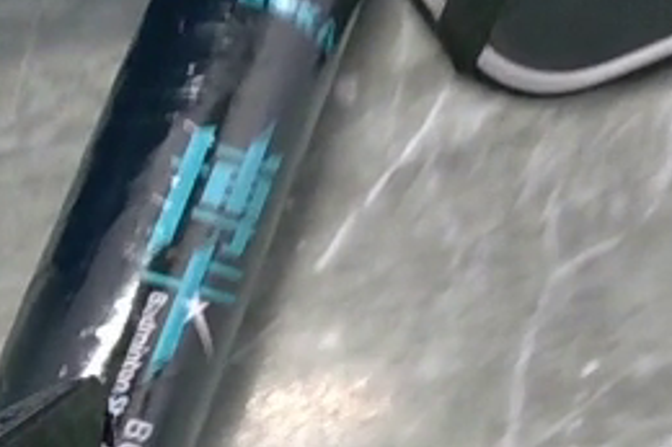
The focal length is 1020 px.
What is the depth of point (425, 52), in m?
0.38
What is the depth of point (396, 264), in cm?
36.2
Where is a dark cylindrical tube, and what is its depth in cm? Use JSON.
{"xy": [140, 282], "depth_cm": 29.3}
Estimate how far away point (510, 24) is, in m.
0.36
